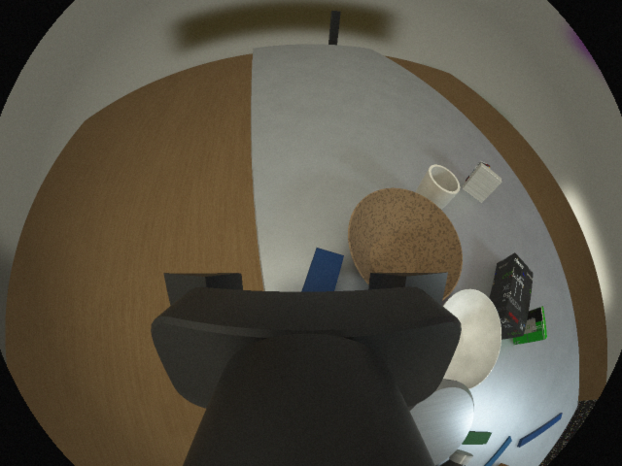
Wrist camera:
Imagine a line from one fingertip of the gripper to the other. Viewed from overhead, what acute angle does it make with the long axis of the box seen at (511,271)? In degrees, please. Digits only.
50
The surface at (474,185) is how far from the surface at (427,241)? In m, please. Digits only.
0.190
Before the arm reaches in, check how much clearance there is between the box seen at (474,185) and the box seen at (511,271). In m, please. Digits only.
0.123
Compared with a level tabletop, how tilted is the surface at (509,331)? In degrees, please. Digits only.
89
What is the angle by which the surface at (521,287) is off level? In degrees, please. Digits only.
0
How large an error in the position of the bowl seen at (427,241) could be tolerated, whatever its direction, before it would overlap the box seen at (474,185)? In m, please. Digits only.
0.160
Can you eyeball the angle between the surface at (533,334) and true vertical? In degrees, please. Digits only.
0
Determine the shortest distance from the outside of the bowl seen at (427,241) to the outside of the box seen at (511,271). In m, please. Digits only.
0.102
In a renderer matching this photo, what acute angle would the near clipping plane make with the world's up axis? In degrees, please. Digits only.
62
